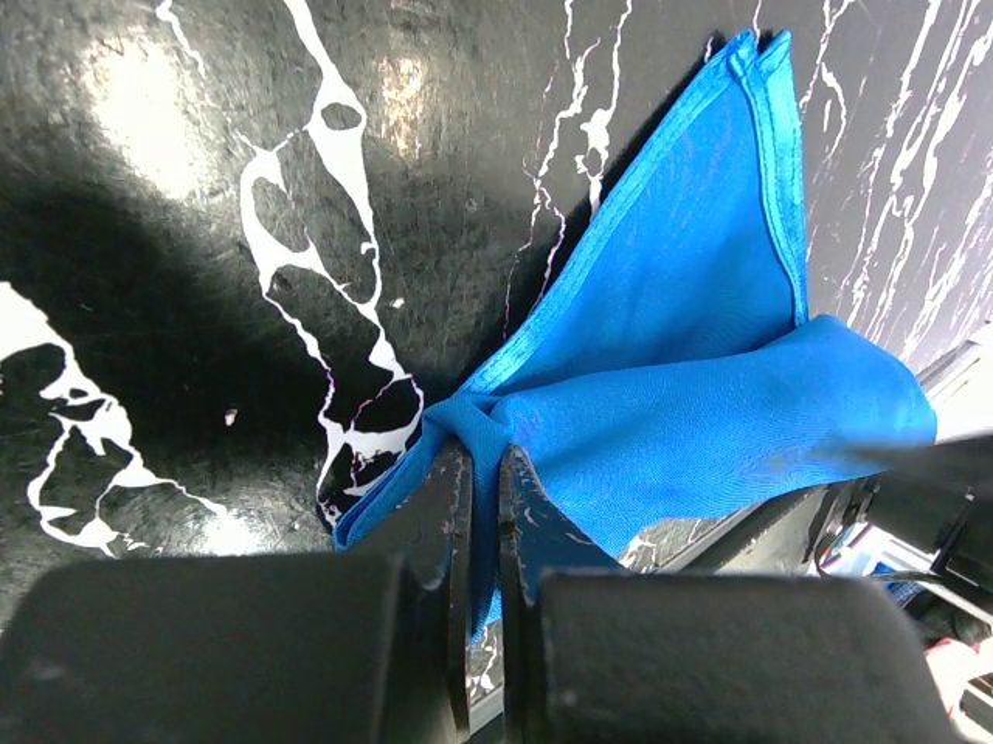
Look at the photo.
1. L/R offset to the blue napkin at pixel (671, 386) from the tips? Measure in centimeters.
Looks like 5.2 cm to the right.
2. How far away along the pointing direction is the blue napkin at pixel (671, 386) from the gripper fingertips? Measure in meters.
Something like 0.030 m.
